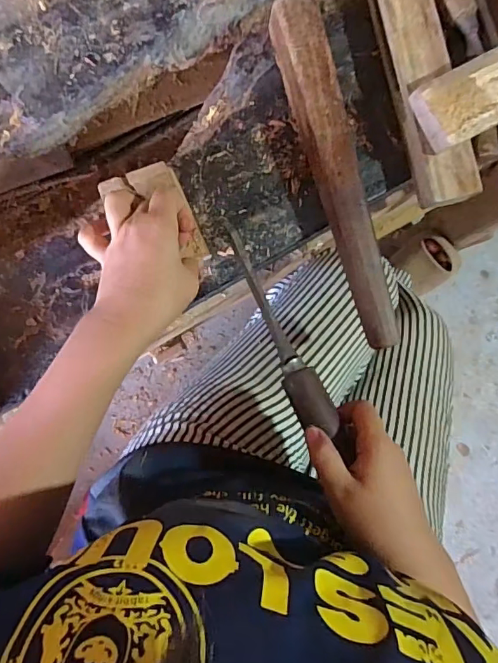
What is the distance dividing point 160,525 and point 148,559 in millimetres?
25

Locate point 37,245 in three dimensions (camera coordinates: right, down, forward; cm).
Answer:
(-20.9, -8.4, 44.9)

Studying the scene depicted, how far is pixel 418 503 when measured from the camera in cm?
37.9

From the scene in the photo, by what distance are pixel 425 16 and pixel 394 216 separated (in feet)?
1.00

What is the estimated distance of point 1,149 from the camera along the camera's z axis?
0.46m

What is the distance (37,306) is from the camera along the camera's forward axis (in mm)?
448

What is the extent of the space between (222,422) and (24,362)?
204mm

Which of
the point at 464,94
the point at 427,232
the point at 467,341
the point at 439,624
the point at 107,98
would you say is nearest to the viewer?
the point at 439,624

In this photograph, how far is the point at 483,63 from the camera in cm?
43.8

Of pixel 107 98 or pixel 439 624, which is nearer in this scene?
pixel 439 624

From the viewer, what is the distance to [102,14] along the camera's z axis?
45.7cm

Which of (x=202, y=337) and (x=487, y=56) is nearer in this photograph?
(x=487, y=56)

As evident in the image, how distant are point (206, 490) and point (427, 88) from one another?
405 millimetres

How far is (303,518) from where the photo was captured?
396 mm

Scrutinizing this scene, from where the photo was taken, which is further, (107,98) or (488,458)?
(488,458)

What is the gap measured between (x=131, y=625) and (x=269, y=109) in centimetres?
44.6

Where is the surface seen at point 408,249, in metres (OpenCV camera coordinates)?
(0.346, -0.182, 1.081)

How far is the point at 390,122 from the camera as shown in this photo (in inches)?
19.44

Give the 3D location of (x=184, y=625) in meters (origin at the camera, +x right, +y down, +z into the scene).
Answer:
(-0.028, 0.125, 0.204)

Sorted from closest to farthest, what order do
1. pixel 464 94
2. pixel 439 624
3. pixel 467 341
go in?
1. pixel 439 624
2. pixel 464 94
3. pixel 467 341

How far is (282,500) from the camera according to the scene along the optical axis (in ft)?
1.30

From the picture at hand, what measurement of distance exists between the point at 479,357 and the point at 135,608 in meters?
1.21

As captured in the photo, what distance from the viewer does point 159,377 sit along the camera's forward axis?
3.729 feet
